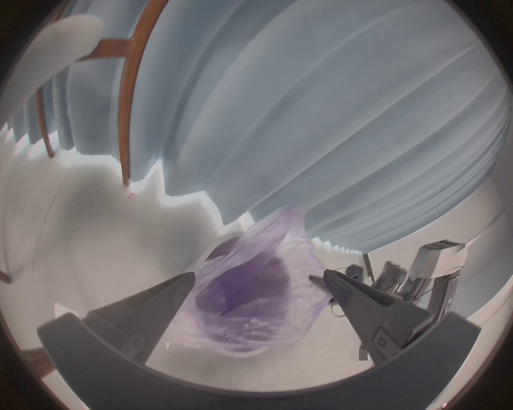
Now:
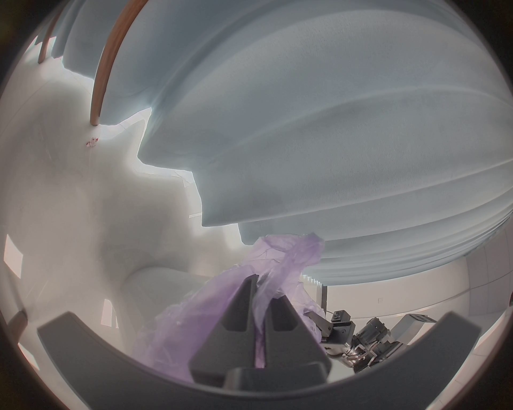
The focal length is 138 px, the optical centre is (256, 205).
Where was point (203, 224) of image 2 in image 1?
[224, 223]
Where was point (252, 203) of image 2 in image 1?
[247, 195]
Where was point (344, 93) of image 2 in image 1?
[266, 102]
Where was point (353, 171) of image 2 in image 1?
[295, 148]
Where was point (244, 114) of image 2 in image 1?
[217, 145]
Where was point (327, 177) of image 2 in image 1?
[281, 160]
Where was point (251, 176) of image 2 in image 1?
[240, 178]
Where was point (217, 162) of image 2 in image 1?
[217, 178]
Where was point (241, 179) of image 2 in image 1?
[235, 183]
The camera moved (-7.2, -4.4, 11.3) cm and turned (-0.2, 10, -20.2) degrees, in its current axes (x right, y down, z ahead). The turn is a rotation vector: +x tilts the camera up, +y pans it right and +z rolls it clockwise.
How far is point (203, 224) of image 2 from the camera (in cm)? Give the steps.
In image 1: (224, 223)
Lens distortion: small
Without the rotation = (224, 223) rotated by (0.2, -10, 20.2) degrees = (193, 206)
Parallax in y = 206 - 224 = -18 px
Pixels from centre = 206 - 205 = 1 px
Depth = (focal length · move down - pixels from centre · move ahead) / parallax = (138 · (-4.4) - 1 · 11.3) / (-18) = (-607.2 - 11.3) / (-18) = -618.5 / (-18) = 34.4 cm
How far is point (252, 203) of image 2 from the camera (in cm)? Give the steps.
In image 1: (247, 195)
Lens distortion: small
Without the rotation = (247, 195) rotated by (0.2, -10, 20.2) degrees = (227, 187)
Parallax in x = 227 - 252 = -25 px
Pixels from centre = 227 - 256 = -29 px
Depth = (focal length · move right - pixels from centre · move ahead) / parallax = (138 · (-7.2) - (-29) · 11.3) / (-25) = (-993.6 - (-327.7)) / (-25) = -665.9 / (-25) = 26.6 cm
